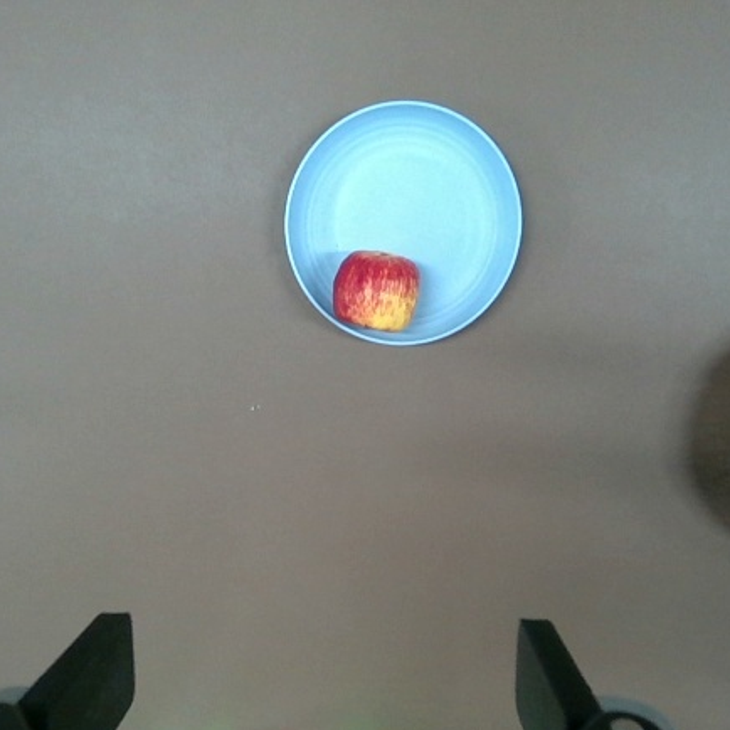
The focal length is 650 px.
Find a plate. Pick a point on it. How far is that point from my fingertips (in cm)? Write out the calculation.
Where the fingertips would meet: at (326, 657), depth ≈ 16.4 cm
Plate: at (407, 180), depth ≈ 55.5 cm
Forward = object depth - fingertip depth = 55.5 - 16.4 = 39.1 cm
Right of the fingertips ≈ 4.5 cm
Down from the fingertips ≈ -25.8 cm
Total distance = √(forward² + right² + down²) = √(39.1² + 4.5² + (-25.8)²) = 47.1 cm
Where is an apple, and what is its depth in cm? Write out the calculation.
Location: (374, 290)
Opposite edges: (335, 281), (416, 298)
Span in the image = √((416 - 335)² + (298 - 281)²) = 83 px
Actual span ≈ 6.7 cm
Distance from the camera = focal length · actual span / span in the image = 650 · 6.7 / 83 = 52.5 cm
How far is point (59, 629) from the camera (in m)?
0.681
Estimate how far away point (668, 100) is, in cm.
54.1
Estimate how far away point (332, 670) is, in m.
0.685
